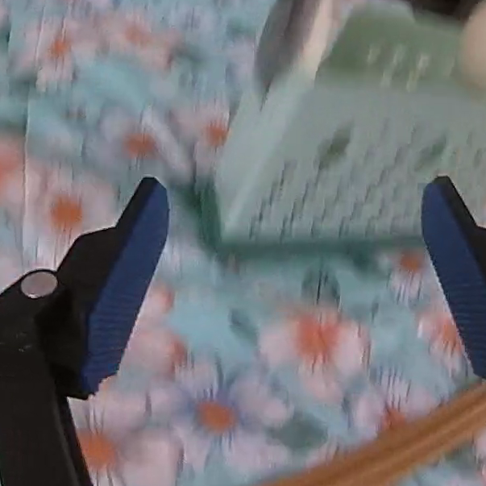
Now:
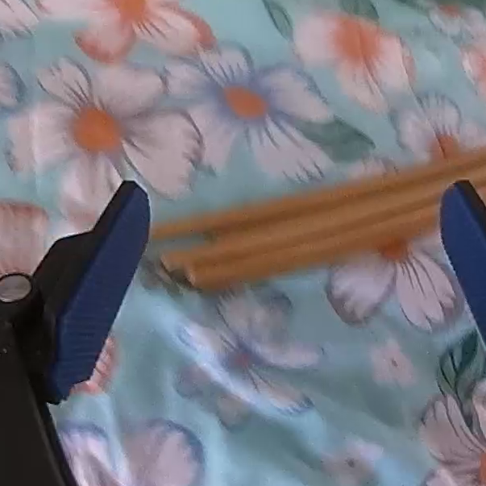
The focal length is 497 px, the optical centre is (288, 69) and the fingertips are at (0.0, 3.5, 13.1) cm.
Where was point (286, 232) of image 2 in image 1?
out of view
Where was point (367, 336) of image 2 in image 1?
out of view
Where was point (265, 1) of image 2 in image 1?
[233, 314]
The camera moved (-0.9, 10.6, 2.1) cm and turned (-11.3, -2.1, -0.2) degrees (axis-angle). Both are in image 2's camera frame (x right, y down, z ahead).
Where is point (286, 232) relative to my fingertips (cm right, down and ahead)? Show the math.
Same point in image 1: out of view, so can't triangulate
Depth: about 15.9 cm
Right of the camera: about -0.1 cm
Down from the camera: about 5.4 cm
Offset = (right, down, depth) - fingertips = (-0.1, 5.4, 15.9) - (0.0, 3.5, 13.1) = (-0.1, 1.9, 2.8) cm
Between the fingers? no
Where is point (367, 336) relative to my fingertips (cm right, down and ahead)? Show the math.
Same point in image 1: out of view, so can't triangulate
Depth: about 15.1 cm
Right of the camera: about 2.7 cm
Down from the camera: about 9.2 cm
Offset = (right, down, depth) - fingertips = (2.7, 9.2, 15.1) - (0.0, 3.5, 13.1) = (2.7, 5.7, 2.0) cm
Between the fingers? no
